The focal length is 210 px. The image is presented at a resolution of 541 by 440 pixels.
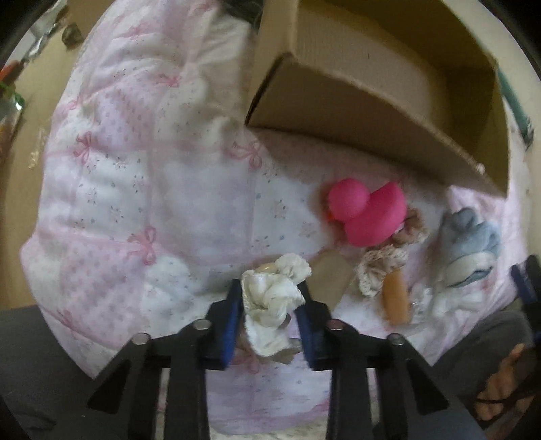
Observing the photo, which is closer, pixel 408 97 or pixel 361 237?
pixel 361 237

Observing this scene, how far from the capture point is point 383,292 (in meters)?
0.149

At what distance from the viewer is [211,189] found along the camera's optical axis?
0.113 meters

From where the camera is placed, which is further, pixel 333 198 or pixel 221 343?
pixel 333 198

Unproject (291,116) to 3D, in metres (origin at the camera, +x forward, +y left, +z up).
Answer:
(0.099, -0.013, 0.060)

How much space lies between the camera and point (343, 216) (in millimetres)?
122

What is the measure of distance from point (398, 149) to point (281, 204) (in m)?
0.088

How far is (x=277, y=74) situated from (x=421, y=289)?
7.76 inches

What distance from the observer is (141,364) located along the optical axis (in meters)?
0.049

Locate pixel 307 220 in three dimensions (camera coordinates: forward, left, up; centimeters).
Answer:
(13.0, -2.5, 0.6)

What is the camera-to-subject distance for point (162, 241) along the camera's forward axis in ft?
0.367

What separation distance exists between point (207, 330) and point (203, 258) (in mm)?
52

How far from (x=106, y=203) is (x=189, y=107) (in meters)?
0.081

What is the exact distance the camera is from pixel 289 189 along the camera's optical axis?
0.416 feet

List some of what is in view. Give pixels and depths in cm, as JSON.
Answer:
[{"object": "white cloth", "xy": [270, 304], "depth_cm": 8.4}, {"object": "box", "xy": [372, 135], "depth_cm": 9.9}, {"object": "pink quilt", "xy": [118, 203], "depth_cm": 10.5}]

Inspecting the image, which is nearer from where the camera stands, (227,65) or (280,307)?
(280,307)

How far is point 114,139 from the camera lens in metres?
0.100

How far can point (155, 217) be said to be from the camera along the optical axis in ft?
0.362
